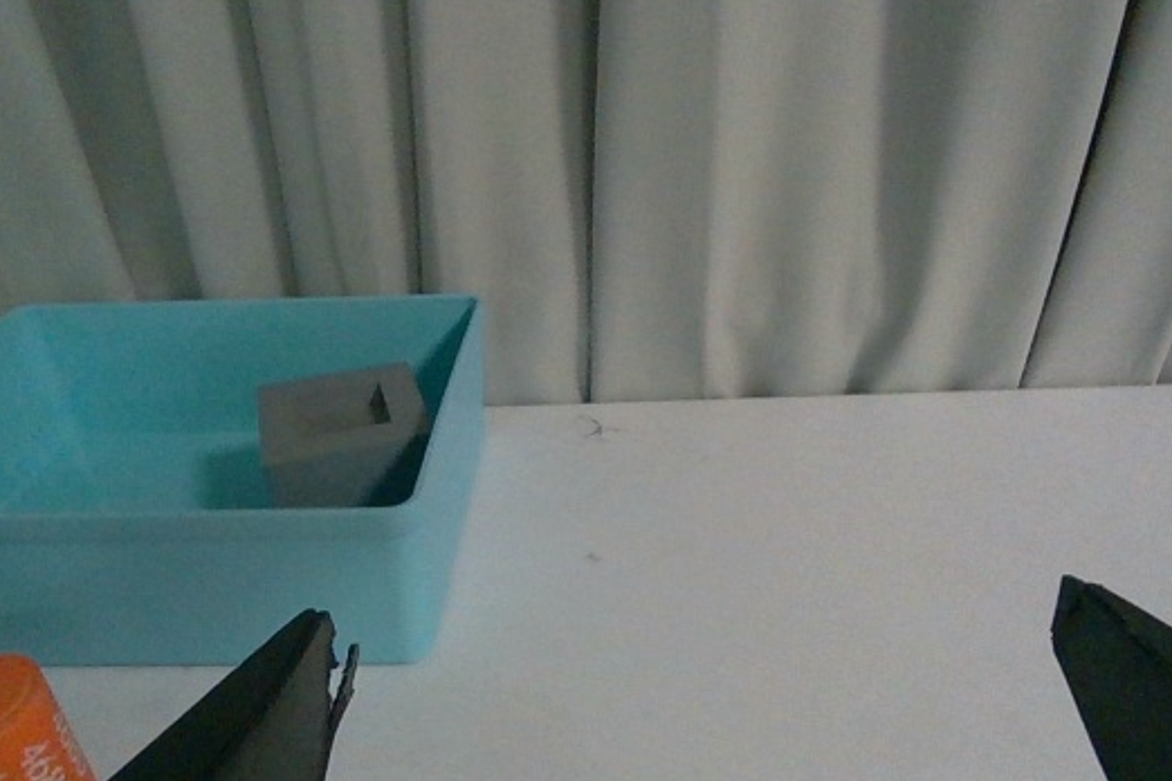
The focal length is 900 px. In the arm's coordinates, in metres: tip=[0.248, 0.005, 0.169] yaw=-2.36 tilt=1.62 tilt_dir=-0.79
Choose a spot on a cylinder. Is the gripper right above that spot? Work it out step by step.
Cylinder: pixel (1, 755)
Spot straight below the gripper: below the image
Gap right in the image ≈ -0.225 m
Gap up in the image ≈ 0.148 m
Image right, in the arm's axes = (cos(yaw), sin(yaw)) = (cos(-2.36), sin(-2.36)) = (-0.710, -0.704)
Image up, in the arm's axes = (-sin(yaw), cos(yaw)) = (0.704, -0.710)
Move = gap right × image right + gap up × image up = -0.225 × (-0.710, -0.704) + 0.148 × (0.704, -0.710) = (0.264, 0.053) m
New position = tip + move = (0.248, 0.005) + (0.264, 0.053) = (0.512, 0.058) m
Distance to move = √(0.264² + 0.053²) = 0.269 m
Lined up (within 0.02 m)? 0.269 ≥ 0.02, so no
